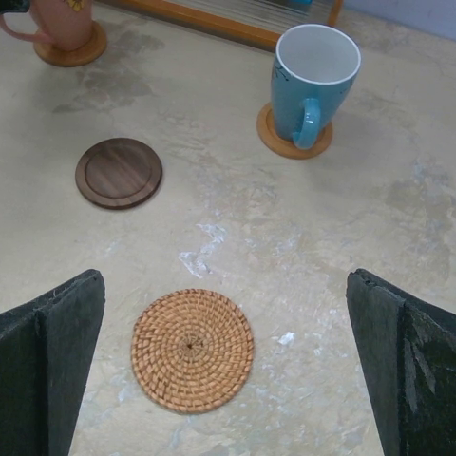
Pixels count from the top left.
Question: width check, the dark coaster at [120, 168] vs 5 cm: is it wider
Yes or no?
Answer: yes

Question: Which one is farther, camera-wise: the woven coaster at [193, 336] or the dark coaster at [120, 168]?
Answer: the dark coaster

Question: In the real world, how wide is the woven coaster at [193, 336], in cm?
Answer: 10.5 cm

